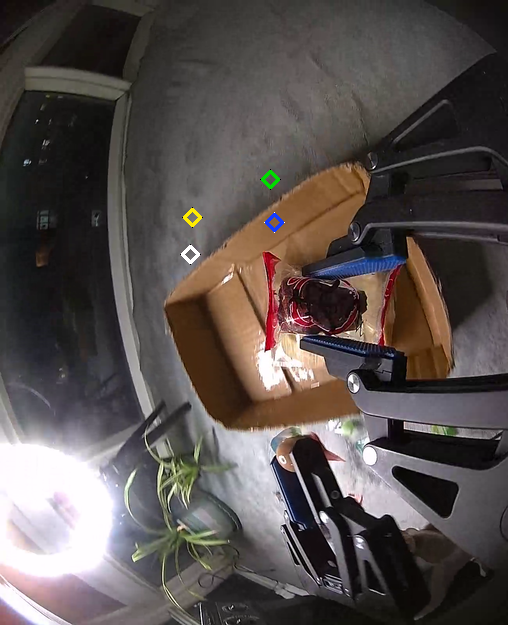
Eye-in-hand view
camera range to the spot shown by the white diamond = 32.4 centimetres
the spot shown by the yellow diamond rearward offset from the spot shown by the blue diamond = 11.7 centimetres
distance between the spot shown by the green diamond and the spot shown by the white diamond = 15.3 centimetres
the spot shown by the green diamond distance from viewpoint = 23.2 centimetres
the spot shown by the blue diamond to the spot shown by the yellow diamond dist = 16.2 centimetres
